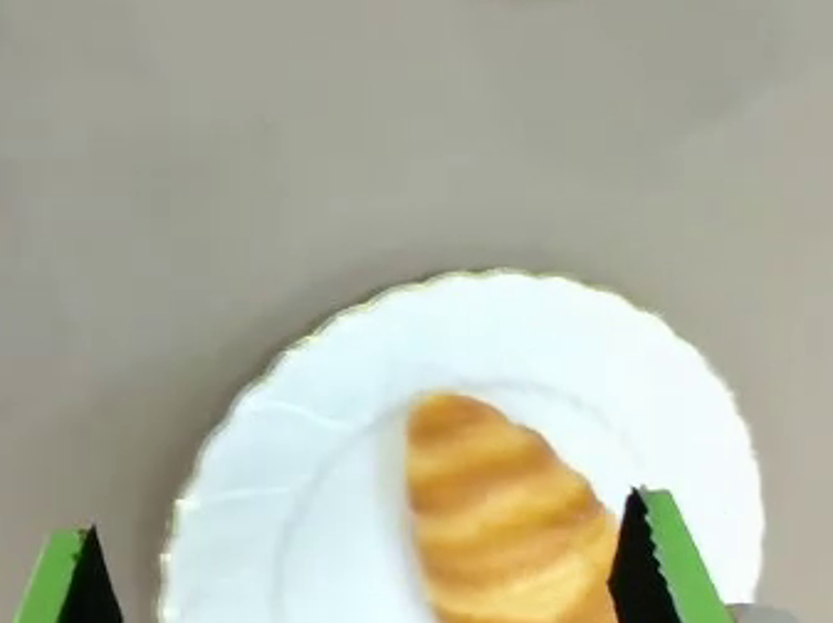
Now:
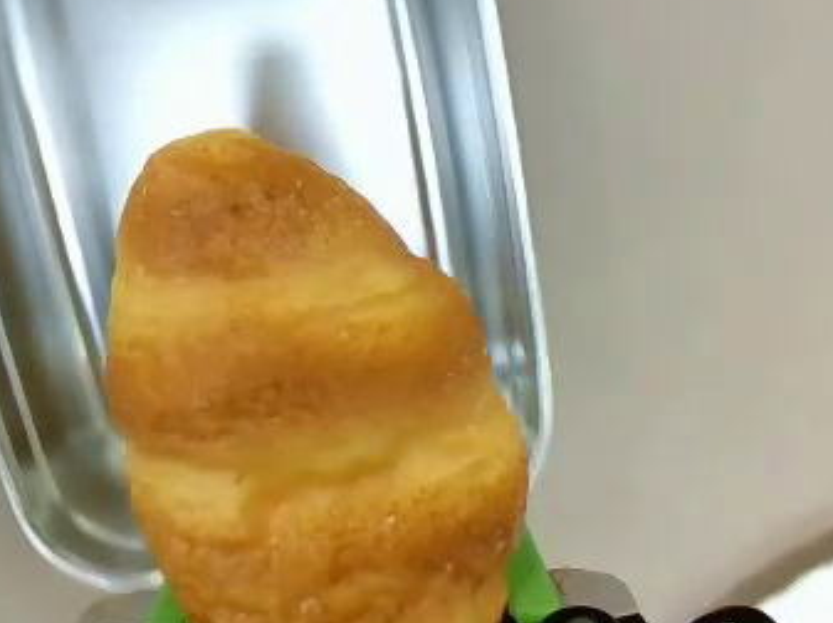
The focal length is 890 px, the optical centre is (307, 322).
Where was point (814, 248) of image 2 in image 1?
[159, 34]
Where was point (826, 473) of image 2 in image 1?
[267, 245]
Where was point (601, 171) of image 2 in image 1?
out of view
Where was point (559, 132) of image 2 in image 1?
out of view
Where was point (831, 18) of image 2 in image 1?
out of view
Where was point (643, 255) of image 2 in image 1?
out of view
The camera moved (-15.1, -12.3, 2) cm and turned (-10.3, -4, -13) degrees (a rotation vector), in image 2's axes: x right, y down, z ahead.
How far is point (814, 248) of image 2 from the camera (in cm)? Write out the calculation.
In image 1: (159, 34)
Lens distortion: too large to triangulate
Depth by eye ~ 23.3 cm
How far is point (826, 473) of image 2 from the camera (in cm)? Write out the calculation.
In image 1: (267, 245)
Lens distortion: too large to triangulate
Depth by eye ~ 25.4 cm
